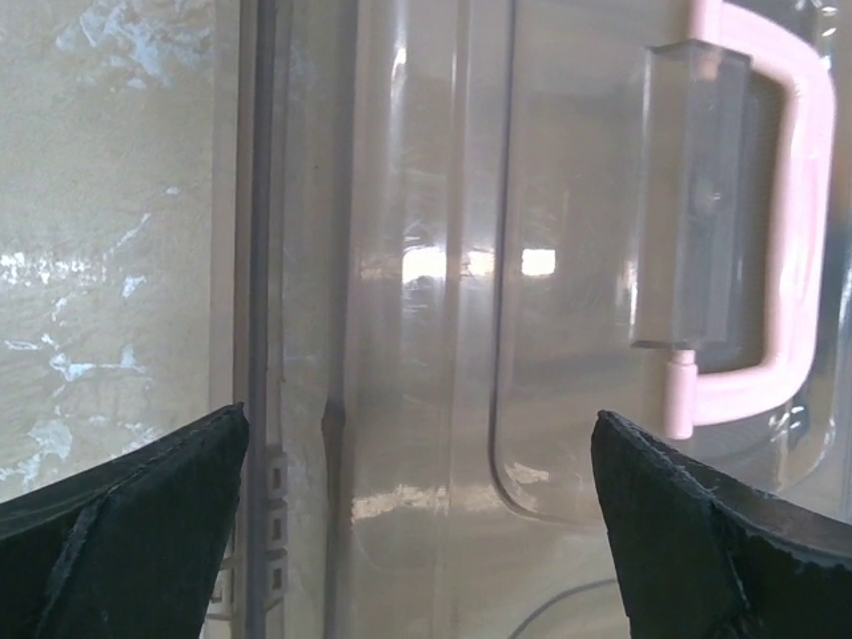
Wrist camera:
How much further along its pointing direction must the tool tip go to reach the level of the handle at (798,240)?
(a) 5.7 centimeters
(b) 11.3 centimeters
(a)

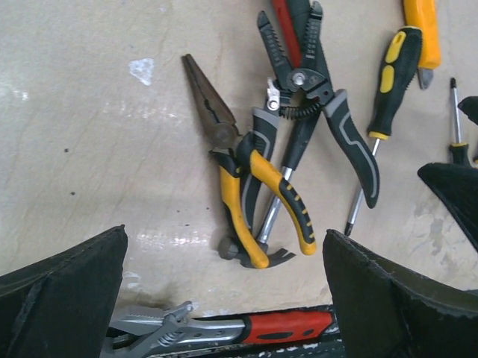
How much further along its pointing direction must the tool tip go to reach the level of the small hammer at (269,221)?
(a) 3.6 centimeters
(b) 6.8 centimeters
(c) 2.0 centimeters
(b)

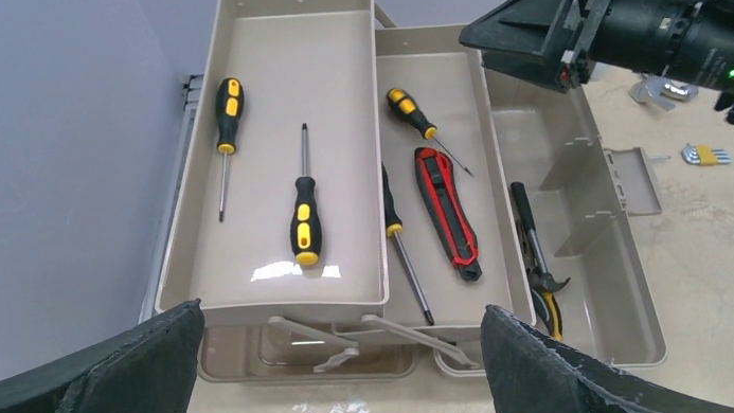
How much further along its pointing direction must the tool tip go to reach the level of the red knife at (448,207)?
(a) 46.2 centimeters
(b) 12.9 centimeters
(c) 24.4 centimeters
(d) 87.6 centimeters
(c)

